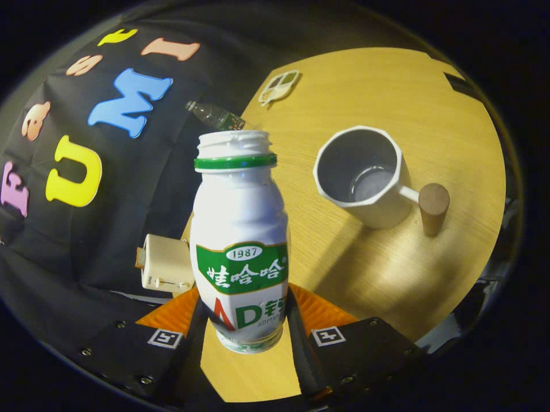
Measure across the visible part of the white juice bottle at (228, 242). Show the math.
Physical span ≈ 5.0 cm
Endpoints: (189, 243), (287, 241)
Apparent span = √((287 - 189)² + (243 - 241)²) = 98 px
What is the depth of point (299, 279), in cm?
24.8
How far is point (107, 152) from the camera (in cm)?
55.0
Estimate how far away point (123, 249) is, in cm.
70.1
